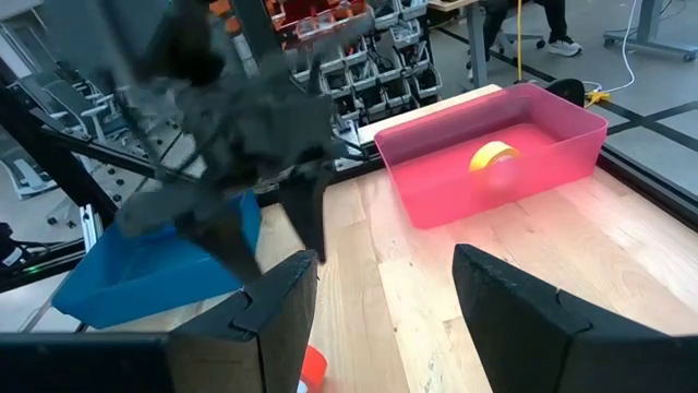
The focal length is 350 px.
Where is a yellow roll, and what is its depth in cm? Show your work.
Location: (495, 152)
Edge pixels: (471, 160), (510, 147)
Apparent span = √((510 − 471)² + (160 − 147)²) = 41 px
True span ≈ 4.7 cm
Distance from the camera = focal length × true span ÷ apparent span = 350 × 4.7 ÷ 41 = 40.1 cm
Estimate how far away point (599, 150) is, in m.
0.409
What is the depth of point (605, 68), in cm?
238.3
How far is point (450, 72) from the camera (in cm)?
294.5
